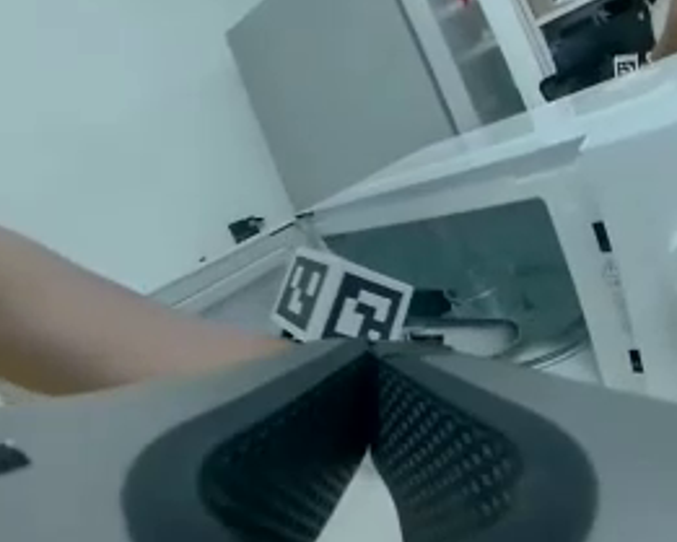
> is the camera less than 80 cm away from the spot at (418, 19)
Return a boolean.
True
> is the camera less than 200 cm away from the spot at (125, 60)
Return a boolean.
True
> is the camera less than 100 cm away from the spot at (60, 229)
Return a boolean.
True
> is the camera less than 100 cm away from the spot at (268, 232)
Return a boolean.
True
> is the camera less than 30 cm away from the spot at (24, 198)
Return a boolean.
False
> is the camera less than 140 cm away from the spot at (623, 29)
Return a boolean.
False
